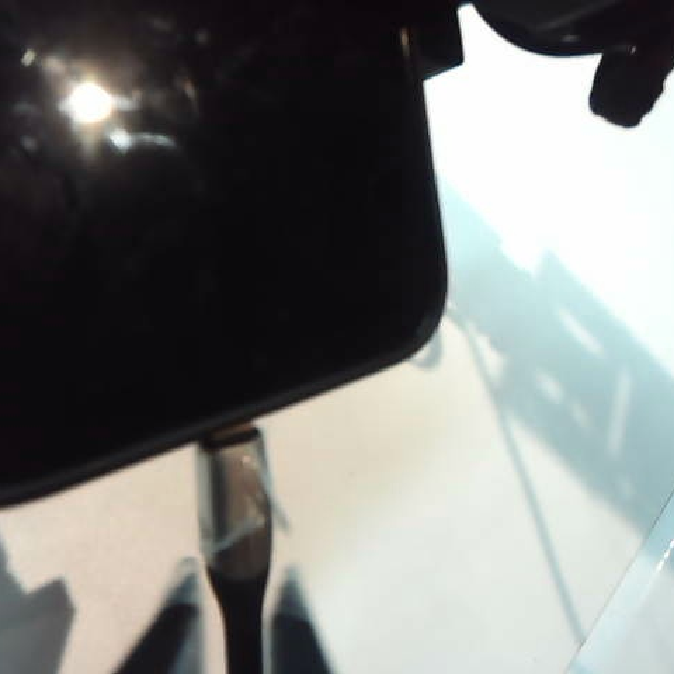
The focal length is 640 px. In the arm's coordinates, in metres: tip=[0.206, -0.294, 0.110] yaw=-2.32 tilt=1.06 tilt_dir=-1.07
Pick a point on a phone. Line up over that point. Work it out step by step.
Phone: pixel (122, 239)
Where the gripper would land: (97, 618)
Offset right in the picture ≈ -0.031 m, after correcting for the viewing angle (in raw pixels, the point is right of the landing spot)
Offset up in the picture ≈ 0.032 m
Picture right, in the arm's axes = (cos(yaw), sin(yaw)) = (cos(-2.32), sin(-2.32)) = (-0.681, -0.732)
Picture up, in the arm's axes = (-sin(yaw), cos(yaw)) = (0.732, -0.681)
Move = offset right × picture right + offset up × picture up = -0.031 × (-0.681, -0.732) + 0.032 × (0.732, -0.681) = (0.045, 0.001) m
New position = tip + move = (0.206, -0.294) + (0.045, 0.001) = (0.251, -0.293) m
Distance to move = √(0.045² + 0.001²) = 0.045 m
Lined up to begin with (within 0.02 m)? 0.045 ≥ 0.02, so no
